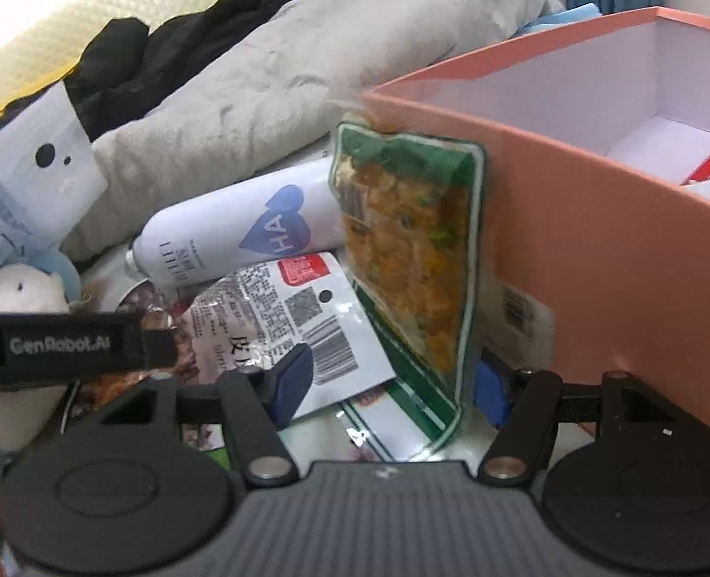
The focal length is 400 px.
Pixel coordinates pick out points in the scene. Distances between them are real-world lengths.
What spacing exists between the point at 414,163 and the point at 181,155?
290 millimetres

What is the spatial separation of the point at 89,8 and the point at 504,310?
5.845 ft

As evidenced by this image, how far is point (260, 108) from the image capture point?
14.50 inches

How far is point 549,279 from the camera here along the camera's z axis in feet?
0.353

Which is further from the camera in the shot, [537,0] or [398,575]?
[537,0]

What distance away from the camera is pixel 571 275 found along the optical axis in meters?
0.098

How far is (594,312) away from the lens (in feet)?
0.314

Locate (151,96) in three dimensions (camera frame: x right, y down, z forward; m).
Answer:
(-0.281, -0.251, 0.445)

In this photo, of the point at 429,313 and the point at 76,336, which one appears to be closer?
the point at 76,336

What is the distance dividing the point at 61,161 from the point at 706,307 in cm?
36.1

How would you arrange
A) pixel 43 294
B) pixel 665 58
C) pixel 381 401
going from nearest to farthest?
1. pixel 381 401
2. pixel 43 294
3. pixel 665 58

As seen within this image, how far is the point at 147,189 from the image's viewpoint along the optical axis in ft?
1.112

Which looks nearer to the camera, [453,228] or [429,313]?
[453,228]

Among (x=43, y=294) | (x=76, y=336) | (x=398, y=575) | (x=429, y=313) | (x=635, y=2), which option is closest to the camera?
(x=398, y=575)

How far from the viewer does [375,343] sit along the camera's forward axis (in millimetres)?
197

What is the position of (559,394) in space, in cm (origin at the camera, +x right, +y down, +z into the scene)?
(4.5, 2.5, 7.9)

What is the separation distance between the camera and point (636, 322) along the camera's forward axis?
8.2 cm

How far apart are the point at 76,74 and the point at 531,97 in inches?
26.29

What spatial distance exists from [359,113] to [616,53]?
233 millimetres

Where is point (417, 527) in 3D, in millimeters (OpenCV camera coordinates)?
(8, 32, 46)

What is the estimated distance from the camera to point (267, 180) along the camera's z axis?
24.7 cm

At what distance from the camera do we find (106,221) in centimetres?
33.6

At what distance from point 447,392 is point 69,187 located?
1.027ft
